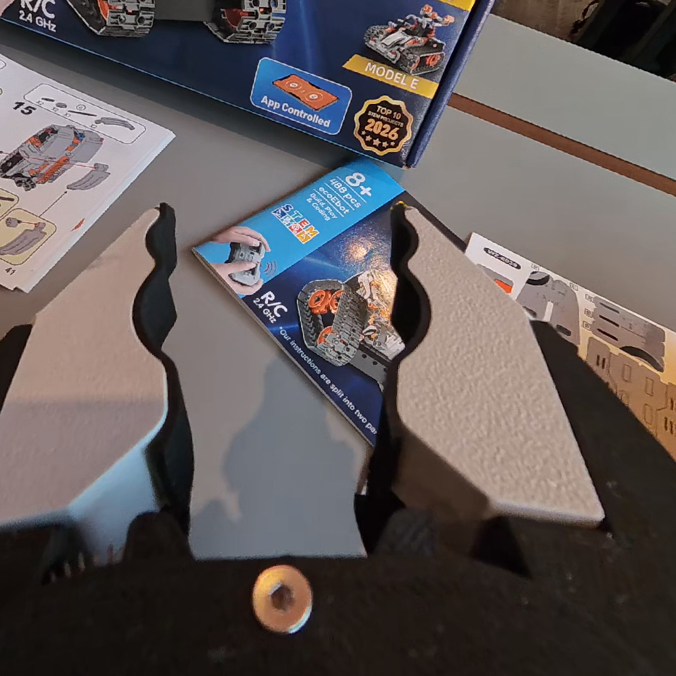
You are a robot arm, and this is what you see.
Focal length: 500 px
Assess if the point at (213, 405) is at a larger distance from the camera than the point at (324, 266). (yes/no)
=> No.
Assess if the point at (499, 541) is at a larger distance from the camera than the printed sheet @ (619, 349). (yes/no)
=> No.
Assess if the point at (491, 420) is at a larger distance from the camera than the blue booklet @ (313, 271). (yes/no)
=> No.
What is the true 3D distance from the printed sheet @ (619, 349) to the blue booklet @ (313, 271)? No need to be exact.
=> That's roughly 159 mm.
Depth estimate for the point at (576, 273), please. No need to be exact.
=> Estimated at 296 mm.
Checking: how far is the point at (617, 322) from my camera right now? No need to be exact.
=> Depth: 283 mm.
